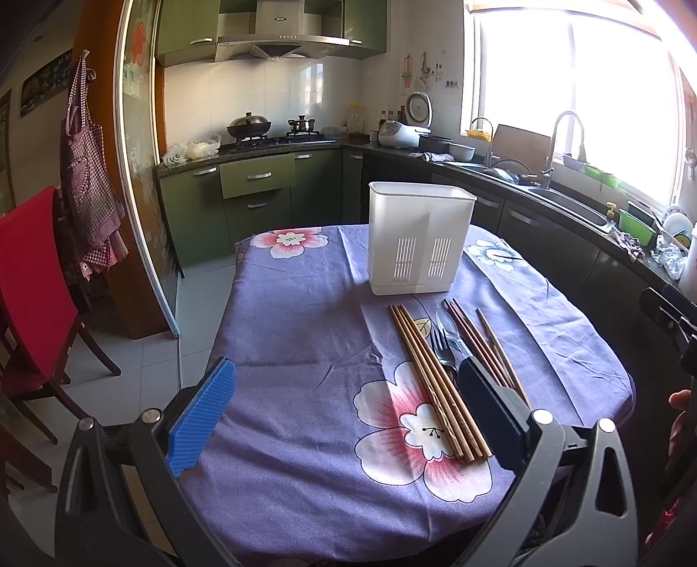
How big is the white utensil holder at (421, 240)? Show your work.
Physical span ≈ 16.5 cm
Opposite edges: (419, 293), (423, 183)
Apparent span = √((423 − 419)² + (293 − 183)²) = 110 px
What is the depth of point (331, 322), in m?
0.353
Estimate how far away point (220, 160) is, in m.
1.397
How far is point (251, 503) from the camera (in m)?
0.160
